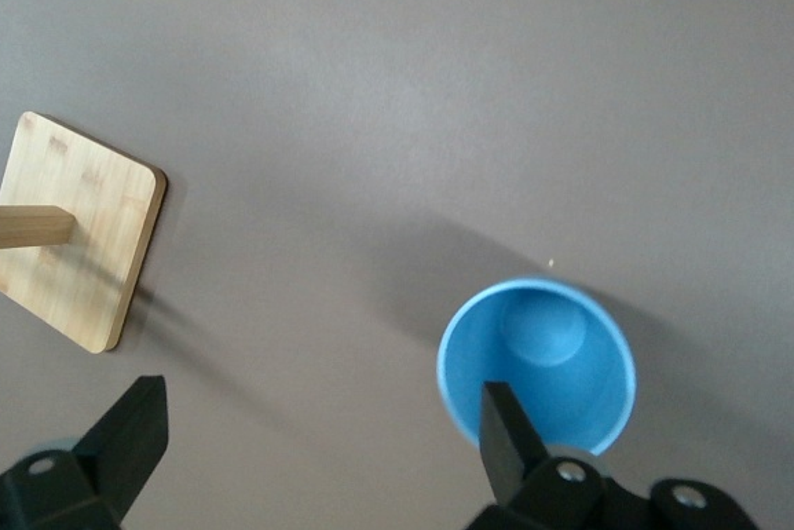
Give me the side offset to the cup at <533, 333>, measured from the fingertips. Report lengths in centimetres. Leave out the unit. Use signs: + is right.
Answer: 11.4
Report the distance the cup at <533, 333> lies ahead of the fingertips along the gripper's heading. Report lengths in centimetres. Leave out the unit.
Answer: 15.1
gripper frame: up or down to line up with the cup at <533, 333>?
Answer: down
